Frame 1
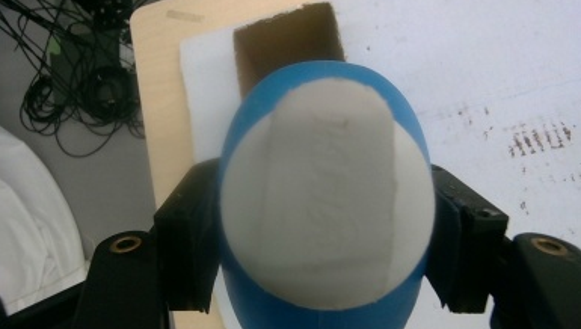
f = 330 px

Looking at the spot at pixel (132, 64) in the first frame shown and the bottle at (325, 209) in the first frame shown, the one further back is the spot at pixel (132, 64) in the first frame shown.
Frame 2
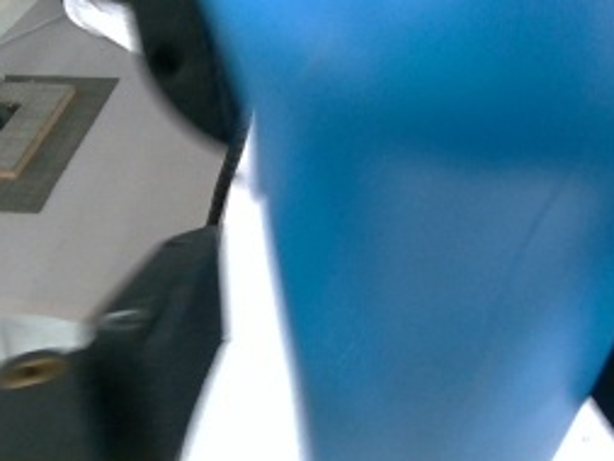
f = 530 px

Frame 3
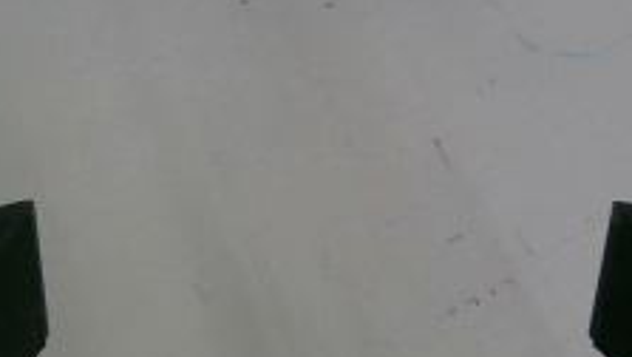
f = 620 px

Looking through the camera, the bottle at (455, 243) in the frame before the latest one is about 6 cm away.
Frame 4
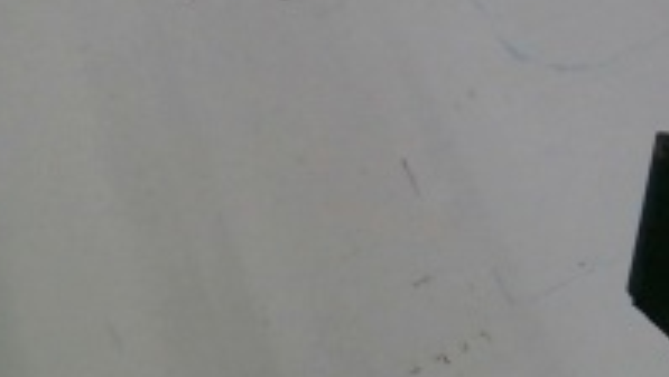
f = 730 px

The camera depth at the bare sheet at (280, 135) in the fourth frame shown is 28 cm.
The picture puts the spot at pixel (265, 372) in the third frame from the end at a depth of 29 cm.
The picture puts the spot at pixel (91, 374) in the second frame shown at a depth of 7 cm.
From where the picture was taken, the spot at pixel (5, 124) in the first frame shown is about 137 cm away.
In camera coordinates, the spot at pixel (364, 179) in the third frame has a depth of 28 cm.
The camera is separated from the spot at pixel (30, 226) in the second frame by 130 cm.
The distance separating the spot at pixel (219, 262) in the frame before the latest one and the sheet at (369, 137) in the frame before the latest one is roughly 9 cm.
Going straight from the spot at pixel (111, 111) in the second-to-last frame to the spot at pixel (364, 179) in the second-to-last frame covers 12 cm.
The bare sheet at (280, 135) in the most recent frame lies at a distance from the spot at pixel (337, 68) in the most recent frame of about 4 cm.
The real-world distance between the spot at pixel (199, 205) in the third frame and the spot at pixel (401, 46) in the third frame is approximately 12 cm.
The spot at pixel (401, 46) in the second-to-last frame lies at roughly 30 cm from the camera.
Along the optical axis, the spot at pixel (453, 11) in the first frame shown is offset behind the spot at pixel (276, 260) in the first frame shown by 38 cm.
